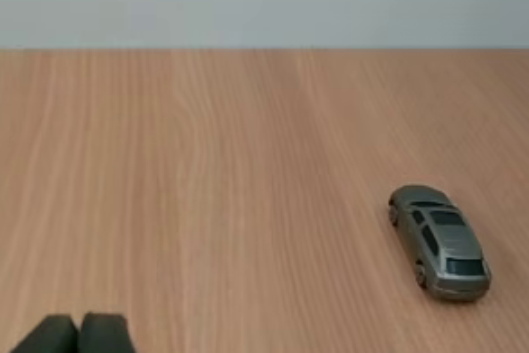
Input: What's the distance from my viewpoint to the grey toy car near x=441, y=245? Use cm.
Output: 29.1
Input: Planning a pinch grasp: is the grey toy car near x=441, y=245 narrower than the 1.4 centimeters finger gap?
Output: No
